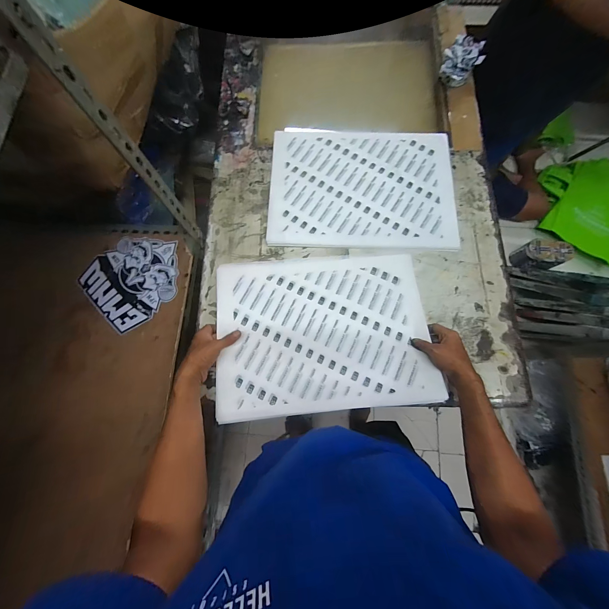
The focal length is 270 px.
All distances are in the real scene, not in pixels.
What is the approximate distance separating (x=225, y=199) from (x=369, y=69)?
2.039 feet

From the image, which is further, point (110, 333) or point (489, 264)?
point (489, 264)

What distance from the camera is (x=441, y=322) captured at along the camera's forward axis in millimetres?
584

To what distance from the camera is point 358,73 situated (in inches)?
32.05

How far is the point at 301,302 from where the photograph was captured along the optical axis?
598 mm

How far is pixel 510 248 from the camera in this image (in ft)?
4.974

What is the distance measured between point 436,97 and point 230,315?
32.08 inches

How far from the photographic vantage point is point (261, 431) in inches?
49.30

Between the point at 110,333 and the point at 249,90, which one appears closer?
the point at 110,333

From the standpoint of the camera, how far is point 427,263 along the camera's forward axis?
61.5 centimetres

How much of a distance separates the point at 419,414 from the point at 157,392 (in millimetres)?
1145

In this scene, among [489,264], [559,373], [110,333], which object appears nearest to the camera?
[110,333]

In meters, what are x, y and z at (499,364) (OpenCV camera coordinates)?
(0.408, 0.125, 0.554)

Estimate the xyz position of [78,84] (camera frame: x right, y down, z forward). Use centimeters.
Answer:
(-26.4, -25.6, 31.0)

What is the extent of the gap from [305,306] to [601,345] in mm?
1018

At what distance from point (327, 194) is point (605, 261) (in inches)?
58.54

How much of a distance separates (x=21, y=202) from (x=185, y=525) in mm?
605

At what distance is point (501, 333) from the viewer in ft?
1.861

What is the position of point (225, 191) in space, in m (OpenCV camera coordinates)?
(-0.197, -0.283, 0.666)

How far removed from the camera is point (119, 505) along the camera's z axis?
1.475 ft

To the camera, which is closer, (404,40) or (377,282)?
(377,282)

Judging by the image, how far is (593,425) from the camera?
0.836 metres

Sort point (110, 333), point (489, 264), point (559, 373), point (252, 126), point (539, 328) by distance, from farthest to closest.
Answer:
1. point (539, 328)
2. point (559, 373)
3. point (252, 126)
4. point (489, 264)
5. point (110, 333)
